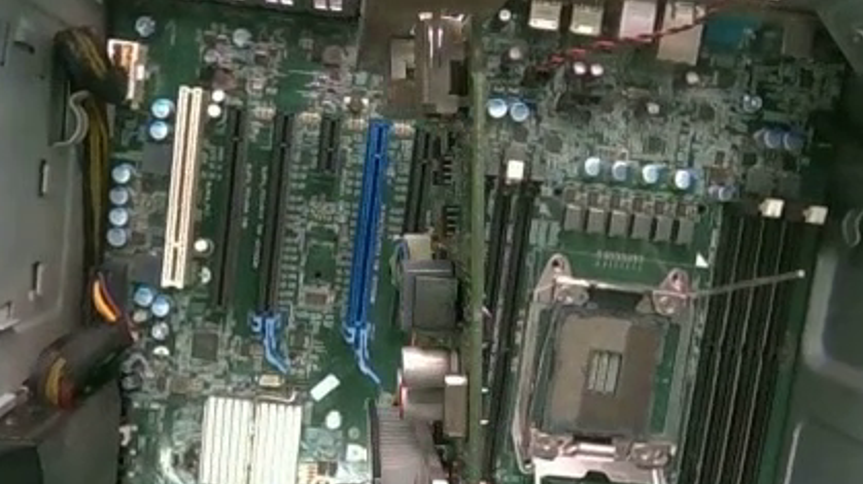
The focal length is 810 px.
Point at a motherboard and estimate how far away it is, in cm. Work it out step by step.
Pixel: (291, 221)
Edges: (132, 295), (801, 303)
Apparent size = √((801 − 132)² + (303 − 295)²) = 669 px
Physical size ≈ 30.5 cm
Depth = focal length × physical size ÷ apparent size = 810 × 30.5 ÷ 669 = 36.9 cm
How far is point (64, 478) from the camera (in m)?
0.28
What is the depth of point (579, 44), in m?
0.35
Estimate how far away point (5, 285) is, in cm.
27.5
